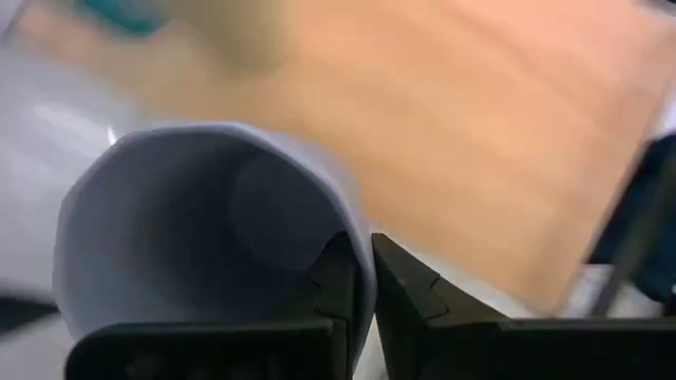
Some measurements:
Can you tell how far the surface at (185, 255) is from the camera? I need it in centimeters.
13.1 centimeters.
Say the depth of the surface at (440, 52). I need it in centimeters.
21.6 centimeters.
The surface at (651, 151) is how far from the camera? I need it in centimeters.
30.7 centimeters.
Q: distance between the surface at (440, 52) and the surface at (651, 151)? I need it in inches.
9.6 inches.
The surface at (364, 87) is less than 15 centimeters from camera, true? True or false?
False.
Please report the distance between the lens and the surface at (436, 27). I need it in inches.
8.5 inches.
